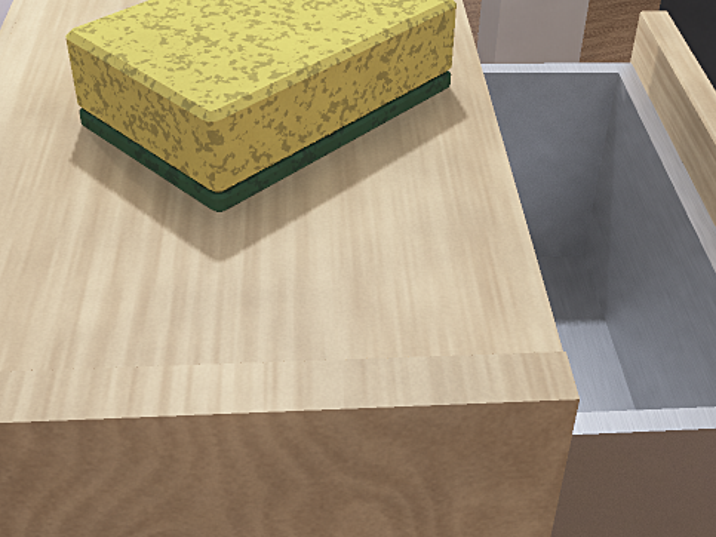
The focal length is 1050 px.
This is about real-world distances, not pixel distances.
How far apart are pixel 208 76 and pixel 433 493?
0.415 feet

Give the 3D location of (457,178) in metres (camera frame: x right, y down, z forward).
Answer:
(0.029, -0.027, 0.309)

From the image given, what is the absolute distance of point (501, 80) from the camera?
0.444 metres

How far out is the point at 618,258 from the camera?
451 mm

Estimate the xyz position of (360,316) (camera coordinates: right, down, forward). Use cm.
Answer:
(0.1, 1.2, 26.3)

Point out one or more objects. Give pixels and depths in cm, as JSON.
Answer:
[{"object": "sponge", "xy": [261, 68], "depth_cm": 29.2}]

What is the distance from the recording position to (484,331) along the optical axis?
25.9cm

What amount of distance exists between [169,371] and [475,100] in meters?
0.149

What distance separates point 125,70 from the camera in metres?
0.293

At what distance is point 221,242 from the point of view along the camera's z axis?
0.934 feet

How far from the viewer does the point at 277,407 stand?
0.239 metres

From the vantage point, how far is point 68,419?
0.774 feet

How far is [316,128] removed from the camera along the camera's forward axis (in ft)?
1.004
